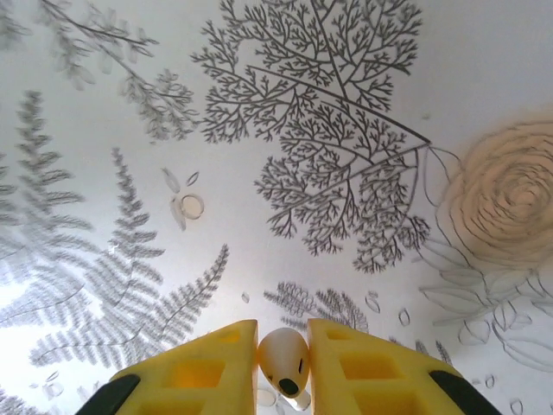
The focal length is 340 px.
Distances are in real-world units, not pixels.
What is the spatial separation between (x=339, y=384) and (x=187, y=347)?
34 millimetres

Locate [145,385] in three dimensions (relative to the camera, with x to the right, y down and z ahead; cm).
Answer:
(-2.4, 3.2, 6.0)

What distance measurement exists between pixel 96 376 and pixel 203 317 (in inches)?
2.24

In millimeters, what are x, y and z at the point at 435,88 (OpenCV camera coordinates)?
(38, -29, 81)

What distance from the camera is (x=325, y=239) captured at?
9.8 centimetres

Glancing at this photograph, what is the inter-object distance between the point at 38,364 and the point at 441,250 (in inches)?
6.11

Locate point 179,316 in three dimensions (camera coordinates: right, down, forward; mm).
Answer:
(-34, 37, 115)

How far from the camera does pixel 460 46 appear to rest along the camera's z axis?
0.078m

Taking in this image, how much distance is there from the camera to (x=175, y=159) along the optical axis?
0.097 meters

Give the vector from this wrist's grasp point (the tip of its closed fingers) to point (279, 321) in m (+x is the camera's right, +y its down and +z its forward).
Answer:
(-0.001, 0.001, 0.016)

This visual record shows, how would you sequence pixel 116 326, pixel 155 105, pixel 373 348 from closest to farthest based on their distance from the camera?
pixel 373 348, pixel 155 105, pixel 116 326

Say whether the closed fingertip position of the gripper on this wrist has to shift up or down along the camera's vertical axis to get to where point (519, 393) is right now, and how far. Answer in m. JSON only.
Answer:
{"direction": "down", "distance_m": 0.022}

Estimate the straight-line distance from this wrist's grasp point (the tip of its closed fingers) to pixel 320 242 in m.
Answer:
0.028

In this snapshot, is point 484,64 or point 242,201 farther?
point 242,201

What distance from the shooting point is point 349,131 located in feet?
0.288

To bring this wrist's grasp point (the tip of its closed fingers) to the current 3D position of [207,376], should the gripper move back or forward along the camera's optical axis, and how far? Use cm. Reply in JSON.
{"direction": "back", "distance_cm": 2.0}

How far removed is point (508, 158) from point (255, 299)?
0.266 feet

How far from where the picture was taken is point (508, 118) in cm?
8.1

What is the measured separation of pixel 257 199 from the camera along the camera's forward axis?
9.7cm

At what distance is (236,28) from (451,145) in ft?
0.202

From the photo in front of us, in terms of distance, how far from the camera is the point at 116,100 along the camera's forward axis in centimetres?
9.5

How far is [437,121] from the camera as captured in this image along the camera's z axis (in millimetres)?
84

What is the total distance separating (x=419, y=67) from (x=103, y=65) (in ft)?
0.273

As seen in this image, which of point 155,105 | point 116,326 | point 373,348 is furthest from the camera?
point 116,326

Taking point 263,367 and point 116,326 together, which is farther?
point 116,326

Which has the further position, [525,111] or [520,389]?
[520,389]

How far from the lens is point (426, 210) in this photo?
9.1 cm
